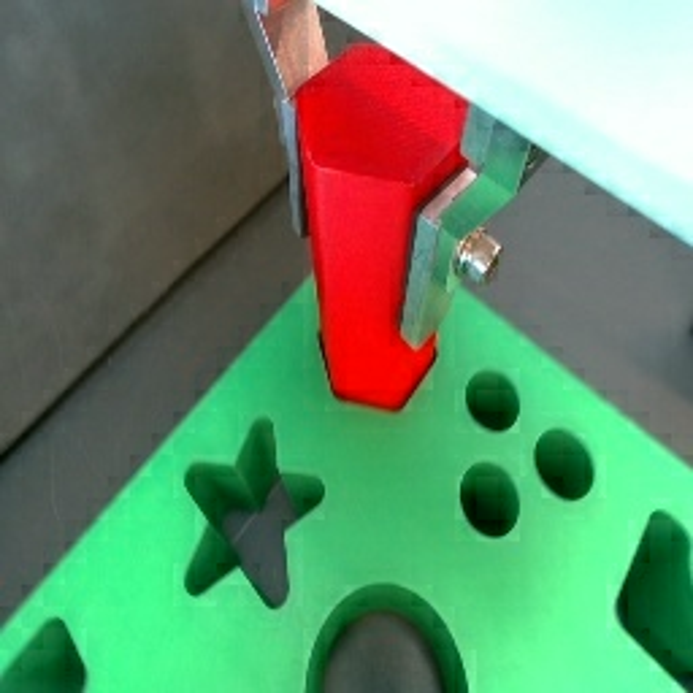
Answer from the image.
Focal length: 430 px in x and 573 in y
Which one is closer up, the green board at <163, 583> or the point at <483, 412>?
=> the green board at <163, 583>
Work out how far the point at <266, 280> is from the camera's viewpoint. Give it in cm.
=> ~27.5 cm
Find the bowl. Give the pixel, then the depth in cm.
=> bowl not visible
